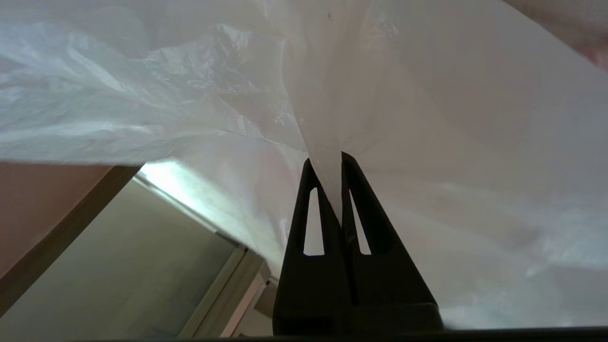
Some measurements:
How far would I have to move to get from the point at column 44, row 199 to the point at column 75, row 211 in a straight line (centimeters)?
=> 3.5
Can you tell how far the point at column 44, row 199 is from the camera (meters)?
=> 0.260
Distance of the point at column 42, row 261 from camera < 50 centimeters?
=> Yep.
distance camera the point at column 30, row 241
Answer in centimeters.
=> 26.8
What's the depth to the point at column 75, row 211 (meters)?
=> 0.292
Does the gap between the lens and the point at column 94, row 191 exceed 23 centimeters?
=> Yep.
